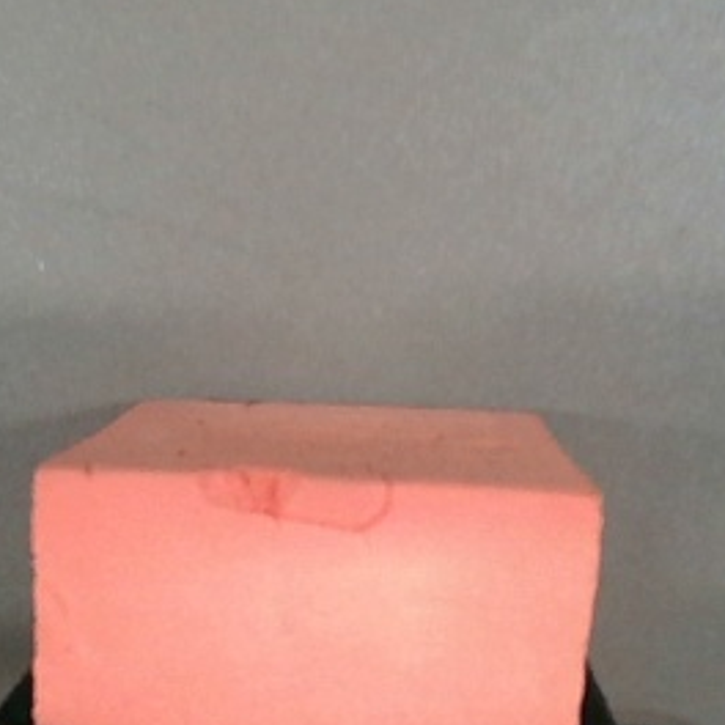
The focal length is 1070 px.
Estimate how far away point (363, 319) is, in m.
0.164
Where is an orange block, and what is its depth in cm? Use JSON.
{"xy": [311, 616], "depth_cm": 11.6}
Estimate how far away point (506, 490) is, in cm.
11.6
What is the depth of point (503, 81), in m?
0.164
